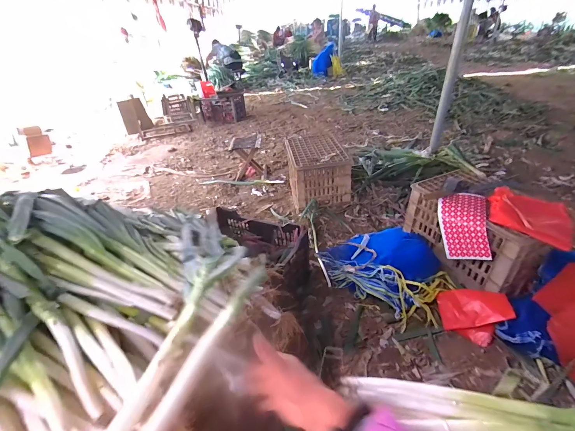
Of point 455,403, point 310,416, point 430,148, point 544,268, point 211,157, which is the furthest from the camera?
point 211,157

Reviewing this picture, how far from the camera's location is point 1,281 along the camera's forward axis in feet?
2.00

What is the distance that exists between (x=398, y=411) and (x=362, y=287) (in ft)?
1.92

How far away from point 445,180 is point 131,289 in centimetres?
126.4

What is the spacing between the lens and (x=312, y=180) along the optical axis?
1591mm

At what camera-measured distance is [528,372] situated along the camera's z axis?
0.87m

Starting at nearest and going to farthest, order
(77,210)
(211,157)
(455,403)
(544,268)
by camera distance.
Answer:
1. (455,403)
2. (77,210)
3. (544,268)
4. (211,157)

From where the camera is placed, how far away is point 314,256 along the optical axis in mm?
1360

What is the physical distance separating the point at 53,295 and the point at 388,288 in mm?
1002

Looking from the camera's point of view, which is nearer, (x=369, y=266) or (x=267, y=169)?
(x=369, y=266)

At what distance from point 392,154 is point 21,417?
7.430 feet

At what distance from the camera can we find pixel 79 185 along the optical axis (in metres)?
2.28

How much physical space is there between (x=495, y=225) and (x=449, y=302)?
1.040 feet

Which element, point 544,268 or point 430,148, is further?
point 430,148

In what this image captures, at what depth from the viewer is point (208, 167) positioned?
7.759 ft

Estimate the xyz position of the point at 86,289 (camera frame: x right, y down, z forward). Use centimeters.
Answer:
(-48.6, 17.9, 68.7)

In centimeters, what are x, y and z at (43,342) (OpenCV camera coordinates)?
(-49.4, 25.8, 57.4)

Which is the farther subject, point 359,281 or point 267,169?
point 267,169

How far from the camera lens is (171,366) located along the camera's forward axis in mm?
367

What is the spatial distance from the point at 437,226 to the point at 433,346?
486 mm

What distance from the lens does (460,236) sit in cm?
108.7

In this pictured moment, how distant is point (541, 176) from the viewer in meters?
2.00

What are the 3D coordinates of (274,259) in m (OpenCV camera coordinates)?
(-0.055, 0.186, 1.190)
